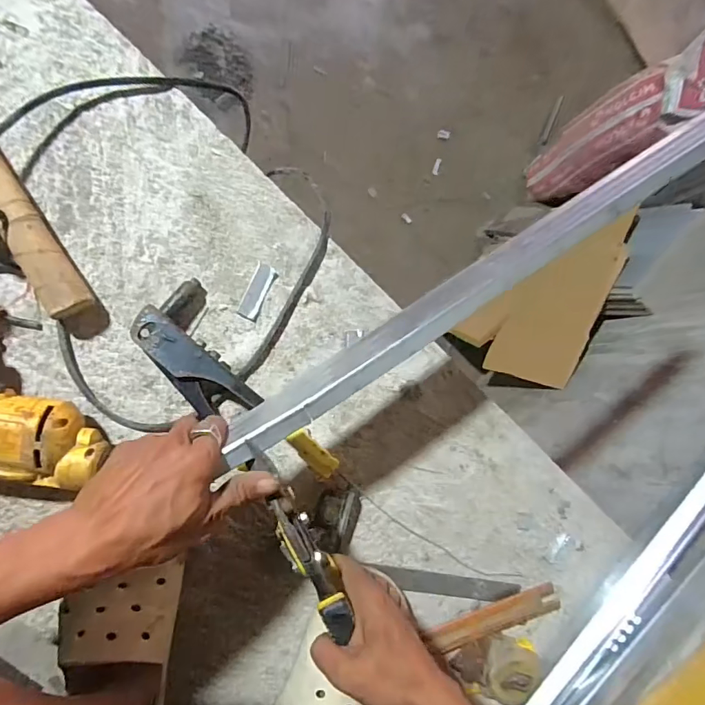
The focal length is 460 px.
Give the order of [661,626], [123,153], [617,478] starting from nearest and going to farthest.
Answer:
[123,153]
[661,626]
[617,478]

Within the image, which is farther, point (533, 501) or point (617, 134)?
point (617, 134)

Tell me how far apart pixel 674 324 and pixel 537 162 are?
0.875m

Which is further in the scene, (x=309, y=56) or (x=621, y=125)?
(x=309, y=56)

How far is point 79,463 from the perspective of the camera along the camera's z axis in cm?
38.0

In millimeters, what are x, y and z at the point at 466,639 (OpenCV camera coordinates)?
(128, 328, 485)

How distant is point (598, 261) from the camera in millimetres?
1250

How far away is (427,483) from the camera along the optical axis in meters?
0.498

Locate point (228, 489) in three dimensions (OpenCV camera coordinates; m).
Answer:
(-0.092, 0.103, 0.320)

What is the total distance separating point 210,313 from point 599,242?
1.119 meters

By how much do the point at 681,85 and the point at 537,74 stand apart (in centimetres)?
88.0

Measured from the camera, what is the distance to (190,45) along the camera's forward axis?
1.576 meters

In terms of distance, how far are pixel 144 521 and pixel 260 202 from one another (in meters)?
0.333

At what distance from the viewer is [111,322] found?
445mm

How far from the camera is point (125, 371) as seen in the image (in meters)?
0.445

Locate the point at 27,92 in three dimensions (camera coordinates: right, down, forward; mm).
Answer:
(-302, -234, 439)

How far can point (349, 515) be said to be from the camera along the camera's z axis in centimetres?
47.4

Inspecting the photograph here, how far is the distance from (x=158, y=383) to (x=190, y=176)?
207 mm

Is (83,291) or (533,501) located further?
(533,501)

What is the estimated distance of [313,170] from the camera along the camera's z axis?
74.37 inches

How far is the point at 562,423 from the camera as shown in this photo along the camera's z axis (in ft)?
3.902

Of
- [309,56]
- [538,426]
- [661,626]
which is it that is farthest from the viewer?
[309,56]

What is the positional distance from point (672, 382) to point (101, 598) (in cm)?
105.9
